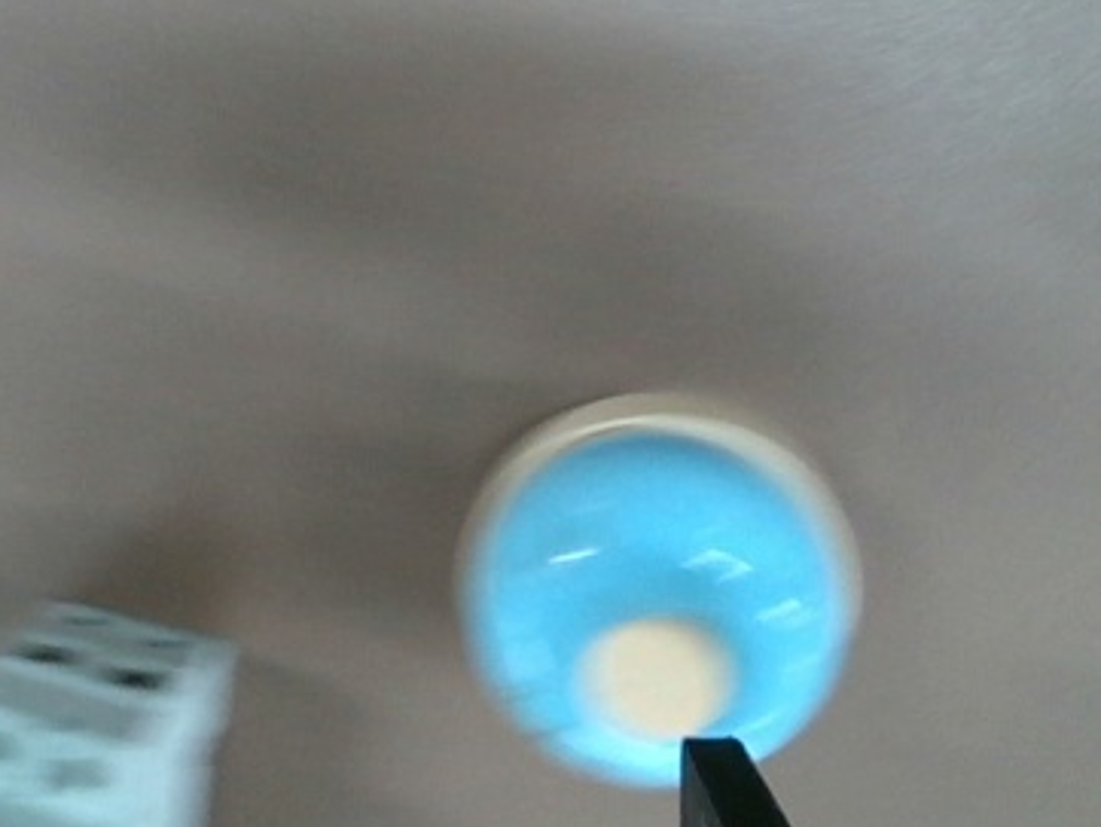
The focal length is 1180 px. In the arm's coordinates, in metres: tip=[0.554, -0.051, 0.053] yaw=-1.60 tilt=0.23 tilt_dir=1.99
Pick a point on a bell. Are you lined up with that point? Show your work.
Bell: pixel (660, 590)
Where the gripper would land: (415, 582)
Offset right in the picture ≈ 0.045 m
Offset up in the picture ≈ 0.017 m
Picture right, in the arm's axes = (cos(yaw), sin(yaw)) = (cos(-1.60), sin(-1.60)) = (-0.029, -1.000)
Picture up, in the arm's axes = (-sin(yaw), cos(yaw)) = (1.000, -0.029)
Move = offset right · picture right + offset up · picture up = 0.045 · (-0.029, -1.000) + 0.017 · (1.000, -0.029) = (0.016, -0.045) m
Target = tip + move = (0.554, -0.051) + (0.016, -0.045) = (0.570, -0.096) m
Distance to move = √(0.016² + (-0.045)²) = 0.048 m
Lined up (within 0.02 m)? 0.048 ≥ 0.02, so no
